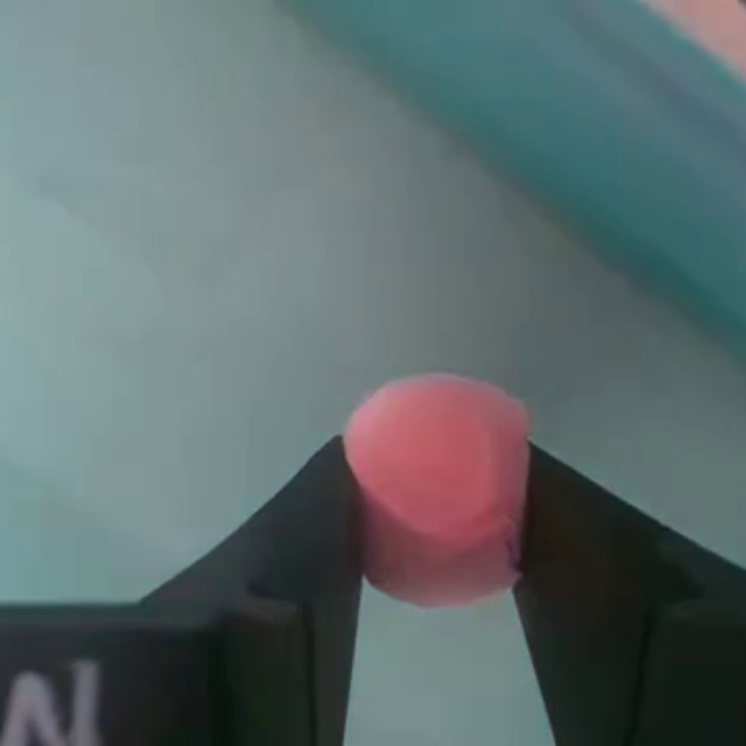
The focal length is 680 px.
Would you mind estimating how wide the pink berry is?
A: 1.1 cm B: 4.4 cm C: 2.2 cm
Answer: C: 2.2 cm
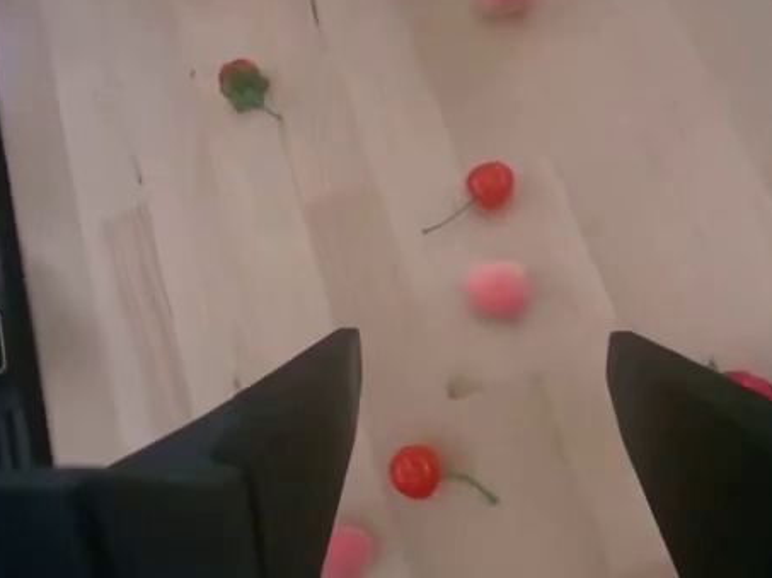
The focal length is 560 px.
Would you mind estimating how wide the scattered produce is?
A: 1.3 cm B: 3.3 cm C: 0.8 cm D: 2.0 cm
Answer: B: 3.3 cm
